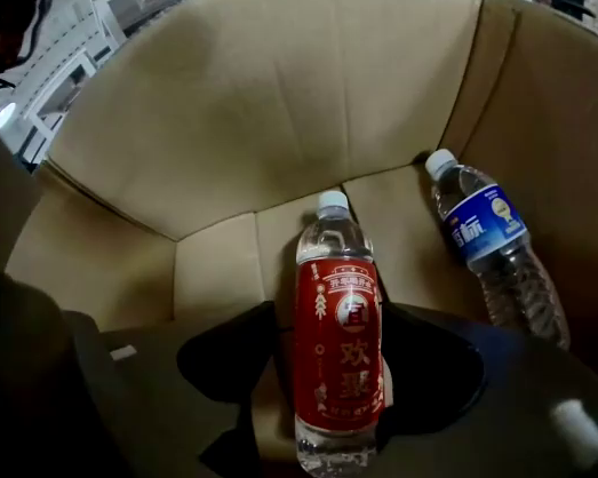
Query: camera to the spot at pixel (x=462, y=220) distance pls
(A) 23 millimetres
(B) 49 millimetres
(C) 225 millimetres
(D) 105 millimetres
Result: D
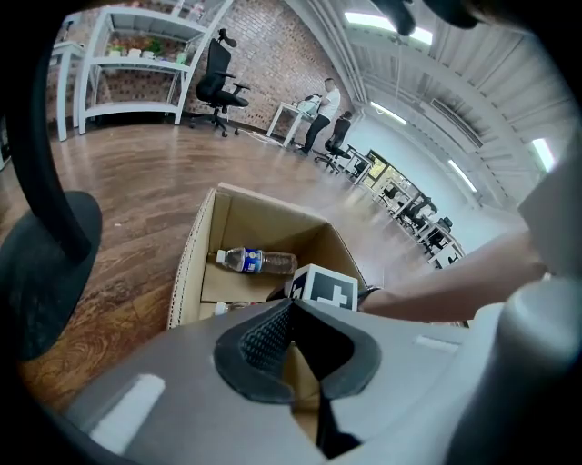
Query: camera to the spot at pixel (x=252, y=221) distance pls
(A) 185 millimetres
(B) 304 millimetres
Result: B
